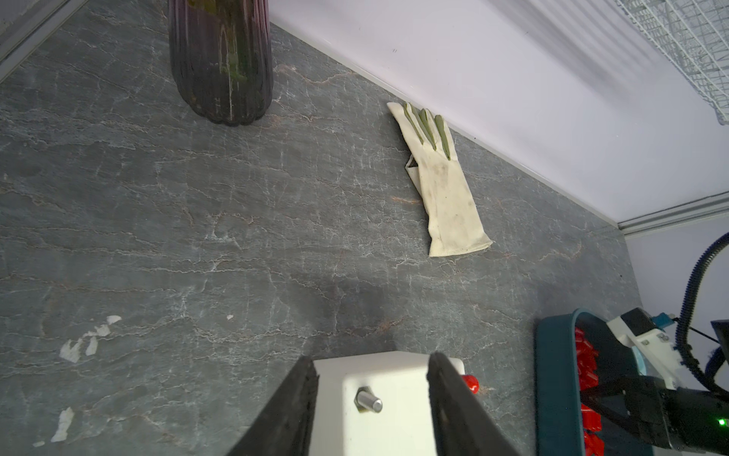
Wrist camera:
The approach-axis offset between the TCP and the dark teal tray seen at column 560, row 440 is 111 millimeters.
In the eye-in-hand camera, the up/down gap between the gripper's aim and the dark teal tray is 288 millimeters down.
To center on the dark teal tray, the arm must translate right.
